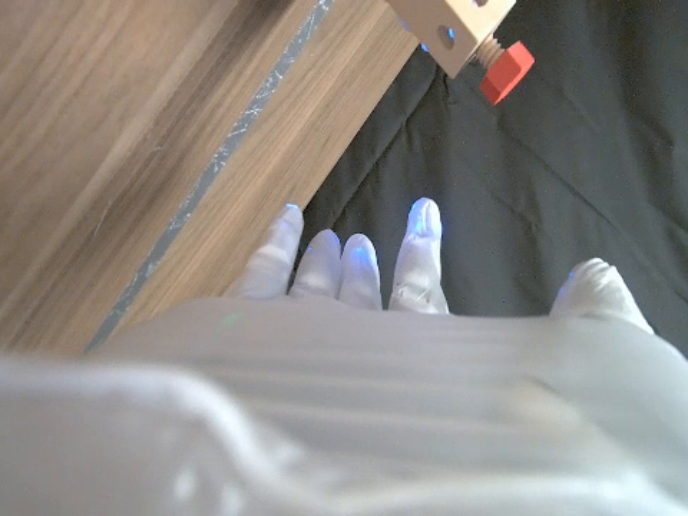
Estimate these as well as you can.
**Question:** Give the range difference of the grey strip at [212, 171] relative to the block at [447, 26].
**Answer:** Around 149 millimetres, I think.

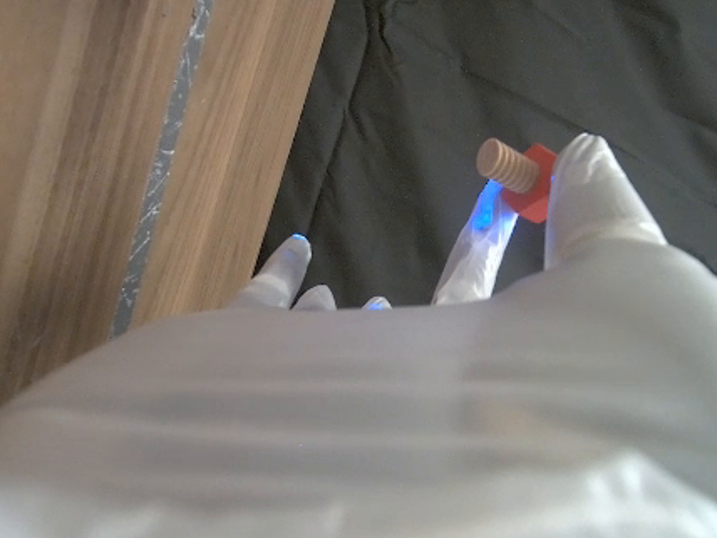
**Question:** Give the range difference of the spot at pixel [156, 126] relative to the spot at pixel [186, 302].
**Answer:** Around -112 millimetres, I think.

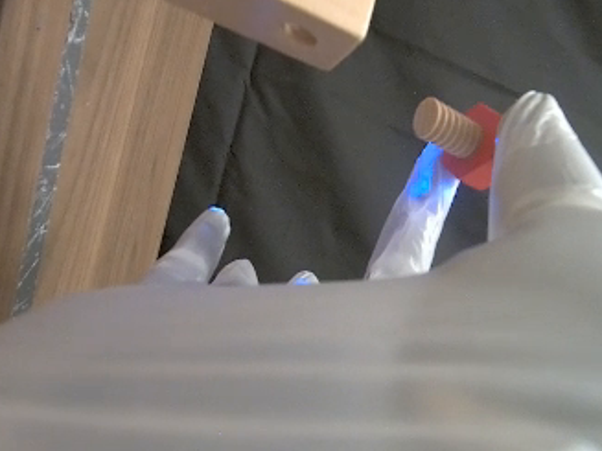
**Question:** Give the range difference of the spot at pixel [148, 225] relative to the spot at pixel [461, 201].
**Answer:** Around -100 millimetres, I think.

